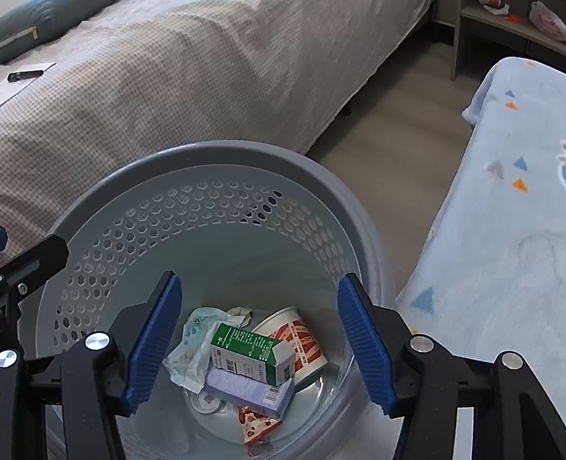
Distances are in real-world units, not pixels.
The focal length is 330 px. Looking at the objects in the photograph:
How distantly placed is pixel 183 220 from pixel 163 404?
0.243 metres

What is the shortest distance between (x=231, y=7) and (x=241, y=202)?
37.3 centimetres

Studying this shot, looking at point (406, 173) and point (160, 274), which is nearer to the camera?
point (160, 274)

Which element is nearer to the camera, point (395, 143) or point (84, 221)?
point (84, 221)

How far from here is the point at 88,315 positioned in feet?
0.833

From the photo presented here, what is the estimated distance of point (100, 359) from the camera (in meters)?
0.068

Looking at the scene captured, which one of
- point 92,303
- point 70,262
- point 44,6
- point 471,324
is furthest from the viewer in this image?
point 44,6

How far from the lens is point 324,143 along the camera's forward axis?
36.45 inches

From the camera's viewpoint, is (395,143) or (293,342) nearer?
(293,342)

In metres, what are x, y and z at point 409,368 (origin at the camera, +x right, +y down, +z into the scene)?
(0.033, 0.036, 0.076)

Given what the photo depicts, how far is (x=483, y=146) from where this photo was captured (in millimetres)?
255

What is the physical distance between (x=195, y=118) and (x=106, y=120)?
0.155 meters

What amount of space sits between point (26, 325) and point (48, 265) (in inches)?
4.25

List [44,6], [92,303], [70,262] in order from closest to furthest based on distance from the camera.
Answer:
[70,262], [92,303], [44,6]

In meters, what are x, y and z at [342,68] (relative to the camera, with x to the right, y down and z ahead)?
(0.158, -0.405, 0.751)

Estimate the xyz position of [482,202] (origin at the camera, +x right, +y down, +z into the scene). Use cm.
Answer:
(15.5, -1.7, 22.0)

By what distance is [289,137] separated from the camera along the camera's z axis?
2.338 ft

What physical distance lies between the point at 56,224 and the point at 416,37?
1646 millimetres

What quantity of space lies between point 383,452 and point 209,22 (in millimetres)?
548

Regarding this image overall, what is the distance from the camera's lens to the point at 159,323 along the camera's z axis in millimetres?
92

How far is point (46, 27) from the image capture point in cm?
43.0

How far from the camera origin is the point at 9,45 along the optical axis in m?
0.450

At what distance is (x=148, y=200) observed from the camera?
11.01 inches
